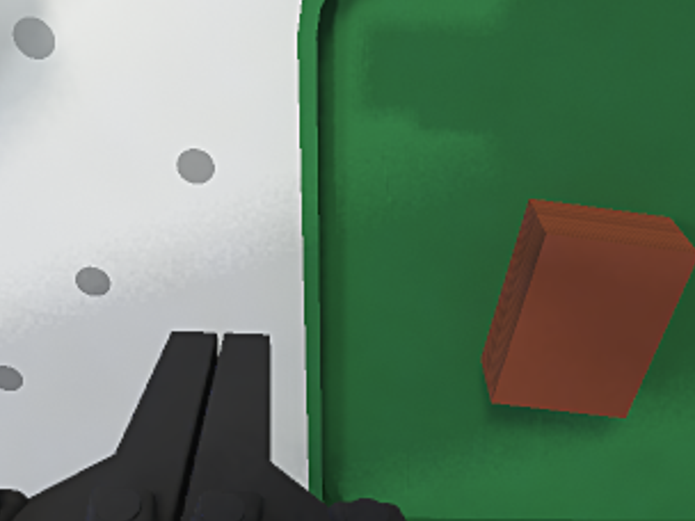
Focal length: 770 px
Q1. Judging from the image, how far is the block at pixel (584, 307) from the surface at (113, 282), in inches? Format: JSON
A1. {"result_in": 5.1}

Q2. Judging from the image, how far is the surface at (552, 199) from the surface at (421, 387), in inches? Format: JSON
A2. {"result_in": 2.8}

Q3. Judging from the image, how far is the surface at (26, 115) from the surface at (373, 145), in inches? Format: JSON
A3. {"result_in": 3.5}

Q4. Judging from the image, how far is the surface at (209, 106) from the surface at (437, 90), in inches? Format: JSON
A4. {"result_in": 2.2}

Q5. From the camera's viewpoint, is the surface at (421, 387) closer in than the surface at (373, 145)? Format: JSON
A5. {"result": false}

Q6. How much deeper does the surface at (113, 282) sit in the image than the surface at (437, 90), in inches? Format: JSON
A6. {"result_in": 1.2}

